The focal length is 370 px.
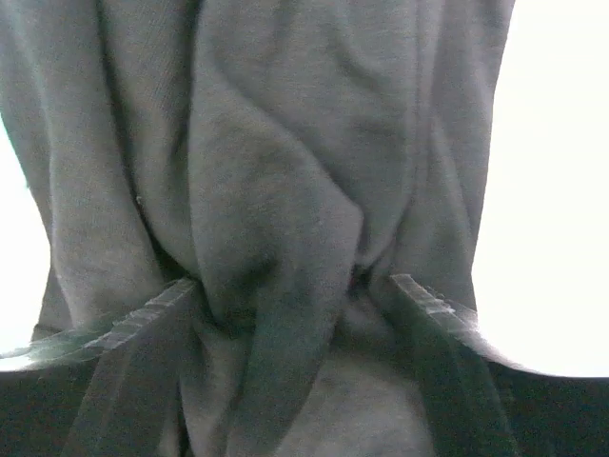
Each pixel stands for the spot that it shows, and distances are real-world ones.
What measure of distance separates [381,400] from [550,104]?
5.26 inches

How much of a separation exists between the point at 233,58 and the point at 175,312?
0.257ft

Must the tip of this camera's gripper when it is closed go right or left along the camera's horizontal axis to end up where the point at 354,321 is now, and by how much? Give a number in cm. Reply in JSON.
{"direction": "right", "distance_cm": 2.1}

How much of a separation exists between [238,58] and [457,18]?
72 millimetres

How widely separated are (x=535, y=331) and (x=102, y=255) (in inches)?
6.72

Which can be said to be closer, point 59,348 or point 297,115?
point 59,348

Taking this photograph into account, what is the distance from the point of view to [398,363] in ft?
0.428

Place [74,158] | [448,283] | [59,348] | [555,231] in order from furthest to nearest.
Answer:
[555,231] → [448,283] → [74,158] → [59,348]

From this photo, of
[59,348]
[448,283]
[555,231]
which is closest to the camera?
[59,348]

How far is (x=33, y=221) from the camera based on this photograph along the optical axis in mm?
149

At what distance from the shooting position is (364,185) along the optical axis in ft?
0.404

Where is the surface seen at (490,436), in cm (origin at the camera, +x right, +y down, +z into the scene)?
(3.5, 3.8, 6.9)

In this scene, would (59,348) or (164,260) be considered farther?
(164,260)

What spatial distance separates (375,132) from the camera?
0.389ft

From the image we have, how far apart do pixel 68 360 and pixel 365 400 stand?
3.71 inches

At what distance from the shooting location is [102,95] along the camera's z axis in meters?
0.112

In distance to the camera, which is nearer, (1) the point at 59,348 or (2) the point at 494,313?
(1) the point at 59,348

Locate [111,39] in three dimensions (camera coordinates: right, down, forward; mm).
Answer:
(-56, -56, 107)

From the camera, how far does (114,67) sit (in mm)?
110

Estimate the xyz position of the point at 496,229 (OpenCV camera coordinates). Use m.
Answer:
(0.079, -0.001, 0.153)

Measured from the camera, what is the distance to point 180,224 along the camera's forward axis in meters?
0.124

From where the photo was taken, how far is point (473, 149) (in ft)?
0.428

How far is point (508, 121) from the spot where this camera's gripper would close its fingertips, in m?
0.108

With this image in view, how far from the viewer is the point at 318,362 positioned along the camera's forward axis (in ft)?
0.396

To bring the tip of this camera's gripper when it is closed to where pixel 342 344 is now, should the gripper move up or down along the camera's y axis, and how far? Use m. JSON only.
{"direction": "down", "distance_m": 0.019}

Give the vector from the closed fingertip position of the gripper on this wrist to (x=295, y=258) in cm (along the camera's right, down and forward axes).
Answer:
(0.1, -1.2, -3.1)

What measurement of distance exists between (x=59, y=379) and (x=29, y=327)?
11.9cm
